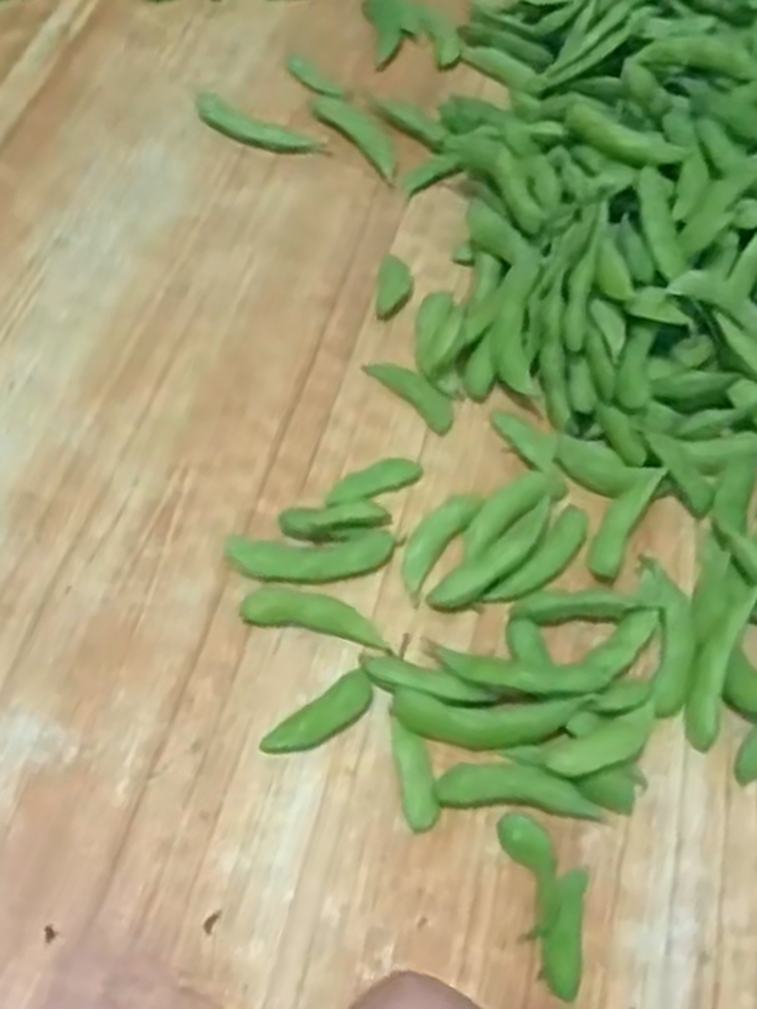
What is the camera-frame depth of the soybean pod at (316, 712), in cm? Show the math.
Edge pixels: (265, 753), (368, 677)
Real size parallel to the image plane ~ 4.0 cm
Apparent size = sqrt((368 - 265)**2 + (753 - 677)**2) = 128 px
Focal length ~ 1000 px
Depth = focal length * real size / apparent size = 1000 * 4.0 / 128 = 31.2 cm
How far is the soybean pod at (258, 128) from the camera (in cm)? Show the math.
Edge pixels: (197, 94), (321, 149)
Real size parallel to the image plane ~ 6.4 cm
Apparent size = sqrt((321 - 197)**2 + (149 - 94)**2) = 136 px
Depth = focal length * real size / apparent size = 1000 * 6.4 / 136 = 47.1 cm
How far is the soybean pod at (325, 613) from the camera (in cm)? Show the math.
Edge pixels: (240, 606), (381, 634)
Real size parallel to the image plane ~ 4.8 cm
Apparent size = sqrt((381 - 240)**2 + (634 - 606)**2) = 144 px
Depth = focal length * real size / apparent size = 1000 * 4.8 / 144 = 33.3 cm
